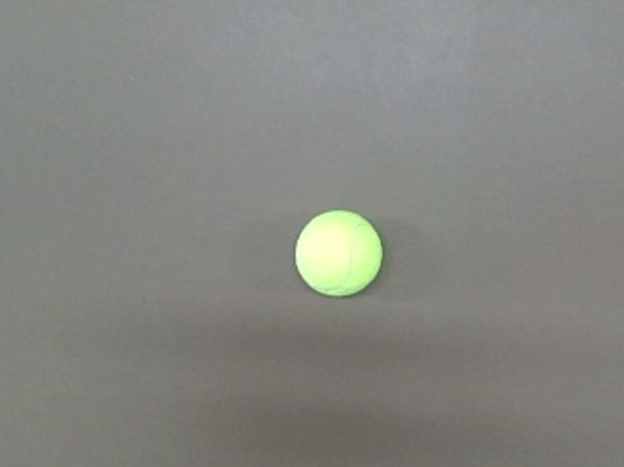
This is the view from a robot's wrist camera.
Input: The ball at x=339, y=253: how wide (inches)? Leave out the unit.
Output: 2.7
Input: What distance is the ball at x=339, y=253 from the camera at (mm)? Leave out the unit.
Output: 559
